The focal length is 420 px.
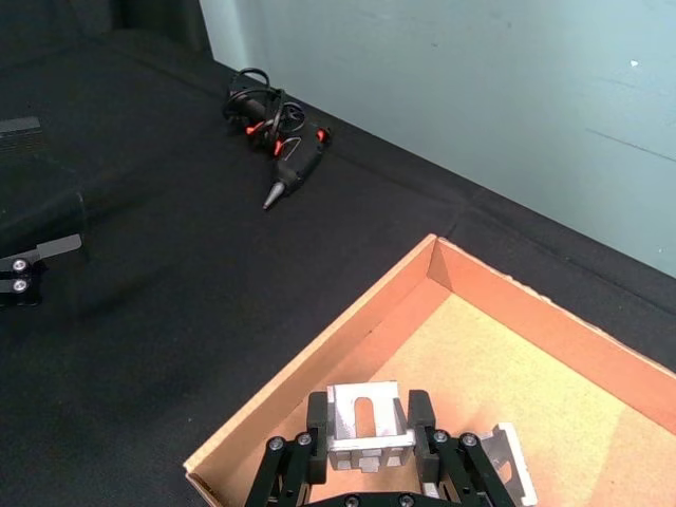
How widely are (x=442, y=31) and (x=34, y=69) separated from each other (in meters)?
0.55

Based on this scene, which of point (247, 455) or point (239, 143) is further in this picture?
point (239, 143)

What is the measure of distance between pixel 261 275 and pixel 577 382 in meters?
0.22

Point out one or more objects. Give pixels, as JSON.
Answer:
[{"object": "angle iron", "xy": [367, 426]}]

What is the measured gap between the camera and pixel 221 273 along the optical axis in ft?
1.01

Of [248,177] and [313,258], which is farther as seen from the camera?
[248,177]

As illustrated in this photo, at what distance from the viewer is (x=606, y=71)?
501 millimetres

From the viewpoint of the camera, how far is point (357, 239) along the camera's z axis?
0.34 meters

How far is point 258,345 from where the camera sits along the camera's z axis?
270 millimetres

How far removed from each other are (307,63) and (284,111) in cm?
52.9

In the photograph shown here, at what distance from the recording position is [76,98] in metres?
0.47

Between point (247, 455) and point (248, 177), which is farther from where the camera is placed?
point (248, 177)

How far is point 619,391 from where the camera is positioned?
246 millimetres

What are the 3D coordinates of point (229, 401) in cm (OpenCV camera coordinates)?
(-6.3, 8.7, 24.4)

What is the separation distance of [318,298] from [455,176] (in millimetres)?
187

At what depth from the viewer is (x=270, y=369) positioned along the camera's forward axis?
0.850ft

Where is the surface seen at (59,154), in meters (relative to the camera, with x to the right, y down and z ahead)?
(-0.269, -0.097, 0.400)

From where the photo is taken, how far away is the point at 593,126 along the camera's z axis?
1.793 feet
